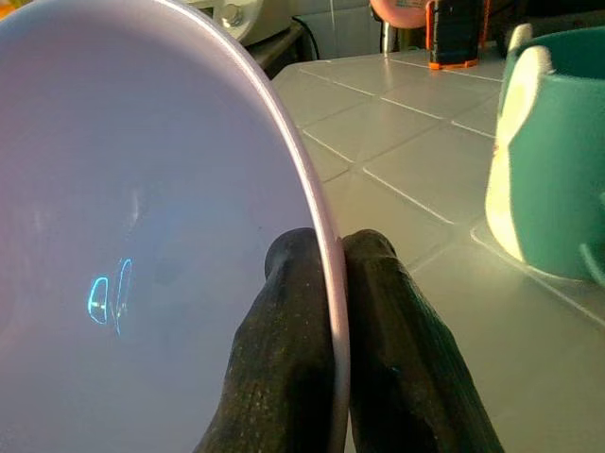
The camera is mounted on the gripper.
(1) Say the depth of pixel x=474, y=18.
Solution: 43.4 centimeters
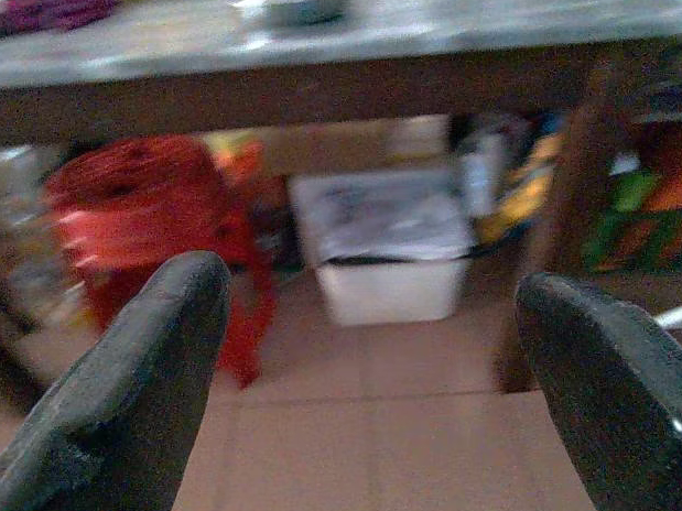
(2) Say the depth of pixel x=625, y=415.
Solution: 6.6 centimeters
